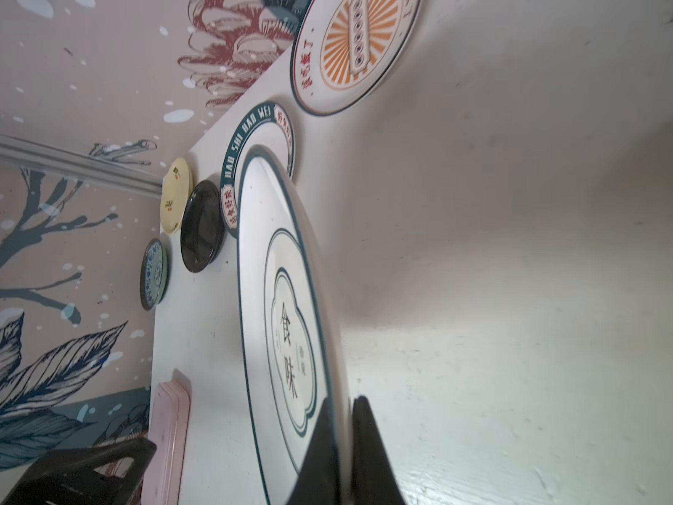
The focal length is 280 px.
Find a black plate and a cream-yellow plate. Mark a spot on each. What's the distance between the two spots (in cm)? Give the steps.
Black plate: at (202, 223), depth ~ 49.0 cm
Cream-yellow plate: at (177, 183), depth ~ 59.9 cm
Gap in the image plane ~ 14.1 cm
Depth gap = 59.9 - 49.0 = 10.9 cm
Distance = sqrt(gap in the image plane**2 + depth gap**2) = sqrt(14.1**2 + 10.9**2) = 17.8 cm
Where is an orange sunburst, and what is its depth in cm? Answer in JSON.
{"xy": [382, 30], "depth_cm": 28.2}
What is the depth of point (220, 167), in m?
0.496
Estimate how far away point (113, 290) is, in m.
0.644
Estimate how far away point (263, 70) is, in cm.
45.3
